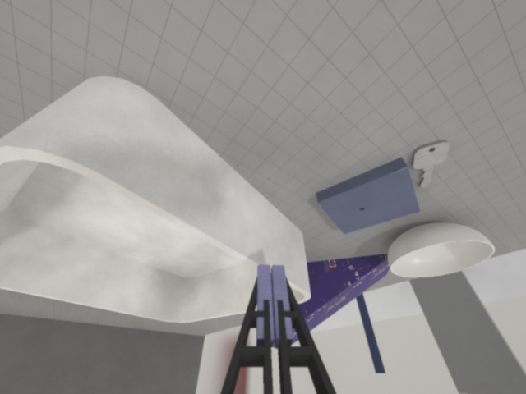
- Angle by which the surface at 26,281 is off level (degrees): 90
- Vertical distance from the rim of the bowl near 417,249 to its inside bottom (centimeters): 3
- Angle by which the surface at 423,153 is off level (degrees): 1
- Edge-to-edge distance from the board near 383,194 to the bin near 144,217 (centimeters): 4
